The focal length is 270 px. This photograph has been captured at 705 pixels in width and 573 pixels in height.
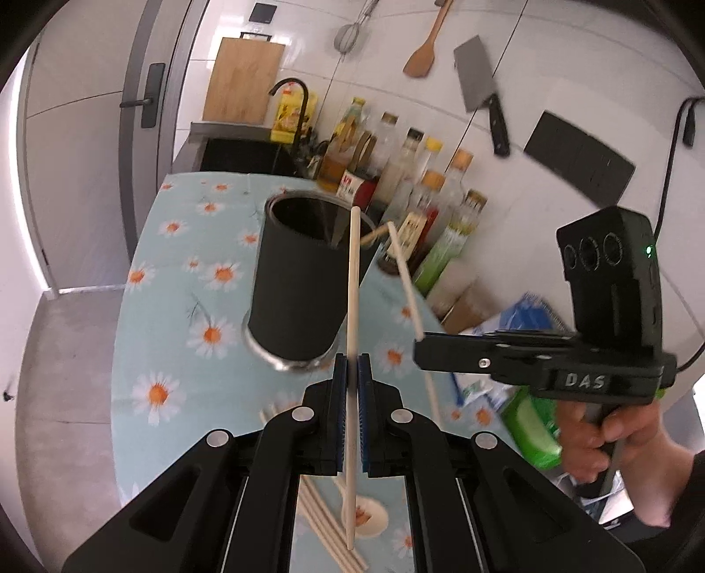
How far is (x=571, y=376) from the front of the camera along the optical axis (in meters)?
0.089

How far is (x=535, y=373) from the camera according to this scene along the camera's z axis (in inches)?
3.99

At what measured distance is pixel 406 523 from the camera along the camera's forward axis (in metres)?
0.198

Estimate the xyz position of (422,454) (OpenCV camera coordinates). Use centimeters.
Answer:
(1.8, 4.3, 6.3)

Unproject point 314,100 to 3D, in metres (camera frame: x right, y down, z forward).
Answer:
(-0.162, -0.792, 0.894)

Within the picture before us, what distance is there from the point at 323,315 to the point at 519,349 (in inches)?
6.85

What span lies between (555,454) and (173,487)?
0.436 meters

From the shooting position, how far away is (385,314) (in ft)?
1.370

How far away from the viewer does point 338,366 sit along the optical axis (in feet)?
0.360

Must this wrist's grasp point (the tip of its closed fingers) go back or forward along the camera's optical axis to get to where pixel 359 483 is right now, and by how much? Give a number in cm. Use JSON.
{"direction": "forward", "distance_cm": 9.2}

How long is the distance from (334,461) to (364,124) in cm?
68.7

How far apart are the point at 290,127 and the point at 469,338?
1087 millimetres

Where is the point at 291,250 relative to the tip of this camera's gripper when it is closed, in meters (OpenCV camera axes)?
(-0.047, -0.068, 0.069)

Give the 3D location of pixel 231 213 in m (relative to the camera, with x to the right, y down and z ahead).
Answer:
(-0.238, -0.157, 0.475)

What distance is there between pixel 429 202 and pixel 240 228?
0.333 meters

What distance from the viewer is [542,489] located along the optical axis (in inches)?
1.66

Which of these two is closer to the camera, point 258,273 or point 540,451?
point 258,273

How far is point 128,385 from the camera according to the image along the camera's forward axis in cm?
19.8

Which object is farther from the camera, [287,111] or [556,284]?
[287,111]

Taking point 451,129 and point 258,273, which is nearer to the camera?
point 258,273

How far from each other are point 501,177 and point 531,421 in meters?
0.386

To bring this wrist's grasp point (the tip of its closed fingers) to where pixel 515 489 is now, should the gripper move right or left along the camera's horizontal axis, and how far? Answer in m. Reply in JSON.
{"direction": "right", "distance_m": 0.044}

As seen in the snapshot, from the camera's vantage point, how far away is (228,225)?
0.444 meters

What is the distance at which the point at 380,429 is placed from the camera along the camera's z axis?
7.7 centimetres

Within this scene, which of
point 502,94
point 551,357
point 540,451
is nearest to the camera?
point 551,357

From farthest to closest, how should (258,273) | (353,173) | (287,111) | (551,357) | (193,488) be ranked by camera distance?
(287,111)
(353,173)
(258,273)
(551,357)
(193,488)

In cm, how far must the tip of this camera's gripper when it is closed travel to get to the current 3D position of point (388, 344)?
25.2
